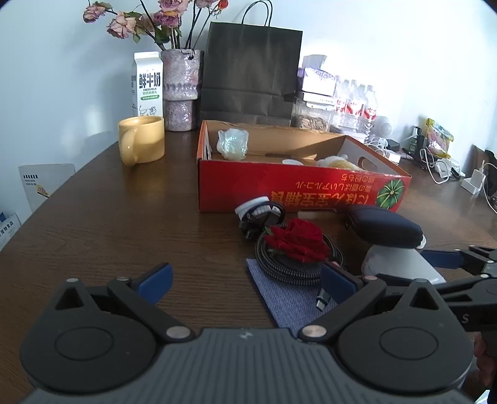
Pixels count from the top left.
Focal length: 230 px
how big is the red rose at <301, 241> lengthwise
Answer in inches.
It's 2.4 inches long.
what is distance of the red rose at <301, 241> to the camera
Answer in inches.
About 8.0 inches.
